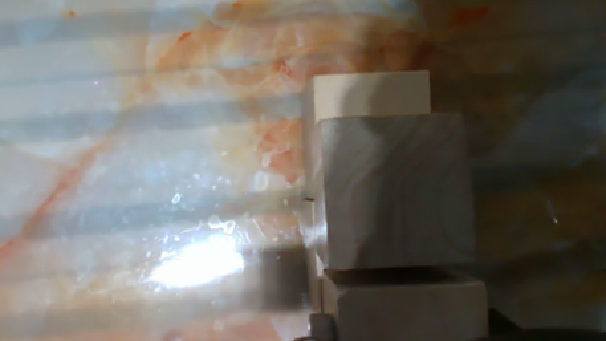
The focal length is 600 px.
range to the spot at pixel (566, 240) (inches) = 11.5
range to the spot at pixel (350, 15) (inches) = 11.4
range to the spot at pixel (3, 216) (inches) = 11.0
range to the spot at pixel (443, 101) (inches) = 11.5
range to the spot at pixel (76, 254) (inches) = 11.0
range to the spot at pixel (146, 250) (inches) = 11.1
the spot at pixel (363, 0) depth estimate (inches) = 11.4
